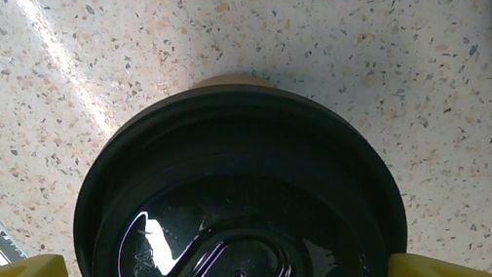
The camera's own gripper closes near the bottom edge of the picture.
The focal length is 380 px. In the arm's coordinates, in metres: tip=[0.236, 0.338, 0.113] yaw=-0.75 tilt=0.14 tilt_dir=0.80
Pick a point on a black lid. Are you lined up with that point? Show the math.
Black lid: at (237, 224)
Going straight down, the gripper lands at: (225, 272)
Gap right in the image ≈ 0.003 m
Gap up in the image ≈ 0.016 m
Image right, in the arm's axes = (cos(yaw), sin(yaw)) = (cos(-0.75), sin(-0.75)) = (0.732, -0.682)
Image up, in the arm's axes = (-sin(yaw), cos(yaw)) = (0.682, 0.732)
Move = gap right * image right + gap up * image up = 0.003 * (0.732, -0.682) + 0.016 * (0.682, 0.732) = (0.013, 0.010) m
Goal = tip + move = (0.236, 0.338) + (0.013, 0.010) = (0.249, 0.348) m
Length of the move = sqrt(0.013^2 + 0.010^2) = 0.016 m
Lined up (within 0.02 m)? 0.016 < 0.02, so yes
